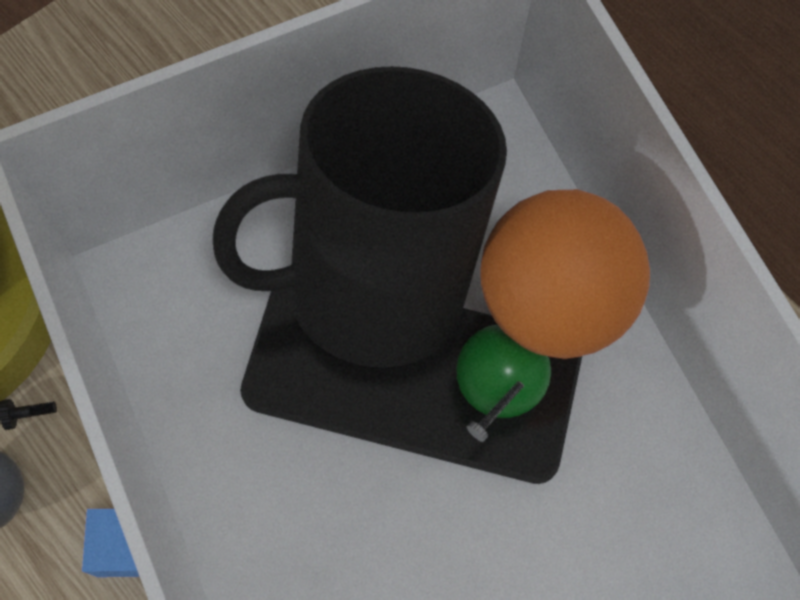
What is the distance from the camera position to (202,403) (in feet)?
1.668

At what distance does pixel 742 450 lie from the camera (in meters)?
0.489

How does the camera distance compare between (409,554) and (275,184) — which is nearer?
(275,184)

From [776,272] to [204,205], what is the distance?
2.955 feet

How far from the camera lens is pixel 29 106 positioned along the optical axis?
22.26 inches

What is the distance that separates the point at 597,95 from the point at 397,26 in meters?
0.096

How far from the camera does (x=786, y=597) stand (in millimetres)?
482

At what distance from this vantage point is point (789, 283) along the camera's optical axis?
1254mm

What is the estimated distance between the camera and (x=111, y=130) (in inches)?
17.74

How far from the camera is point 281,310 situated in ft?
1.695

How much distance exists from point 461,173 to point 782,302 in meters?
0.152

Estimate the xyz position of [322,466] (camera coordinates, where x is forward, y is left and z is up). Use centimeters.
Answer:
(49.9, 3.6, -7.8)

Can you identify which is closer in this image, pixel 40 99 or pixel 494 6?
pixel 494 6

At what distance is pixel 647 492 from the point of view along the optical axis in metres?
0.498

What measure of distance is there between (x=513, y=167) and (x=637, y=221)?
0.085 metres

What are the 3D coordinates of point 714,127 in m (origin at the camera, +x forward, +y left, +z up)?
(1.325, -0.393, 0.216)
